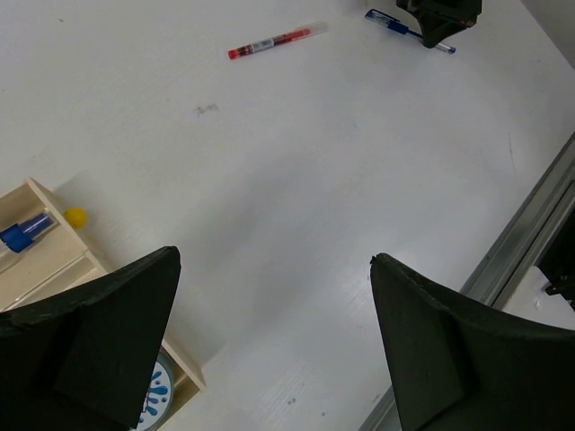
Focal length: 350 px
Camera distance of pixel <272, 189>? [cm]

41.0

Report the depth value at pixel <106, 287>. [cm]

9.6

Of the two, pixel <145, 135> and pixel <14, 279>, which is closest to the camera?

pixel <14, 279>

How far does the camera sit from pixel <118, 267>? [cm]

35.0

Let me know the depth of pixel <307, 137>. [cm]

43.3

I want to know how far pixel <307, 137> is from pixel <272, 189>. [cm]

8.0

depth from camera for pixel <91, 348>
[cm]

8.3

